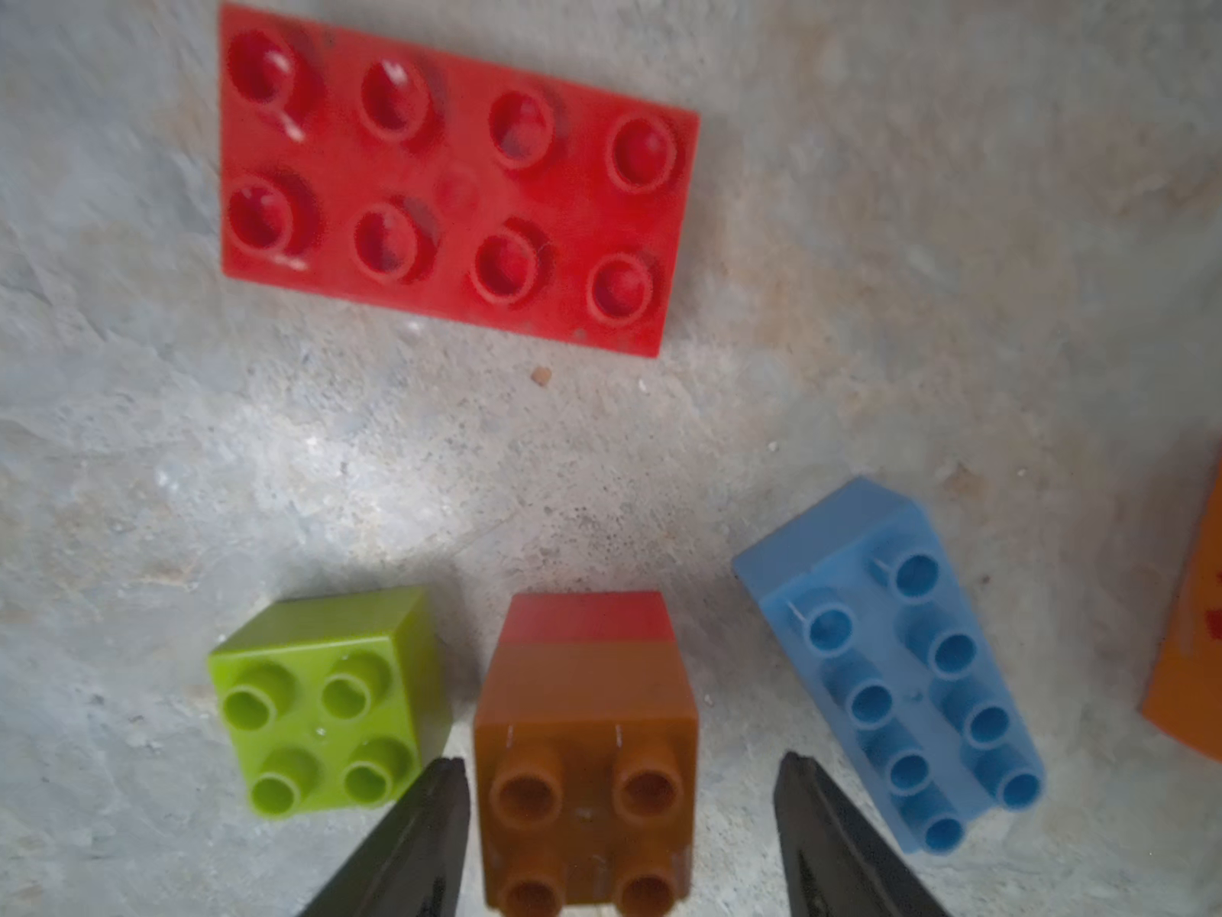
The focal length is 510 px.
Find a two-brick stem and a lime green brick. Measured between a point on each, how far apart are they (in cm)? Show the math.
Two-brick stem: pixel (586, 715), depth ≈ 7.1 cm
Lime green brick: pixel (321, 698), depth ≈ 8.8 cm
Difference in the image plane ≈ 4.7 cm
Depth difference = 8.8 − 7.1 = 1.7 cm
Straight-line distance = √(difference in the image plane² + depth difference²) = √(4.7² + 1.7²) = 5.0 cm
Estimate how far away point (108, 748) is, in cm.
11.2
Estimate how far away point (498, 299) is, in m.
0.075
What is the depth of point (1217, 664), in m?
0.107
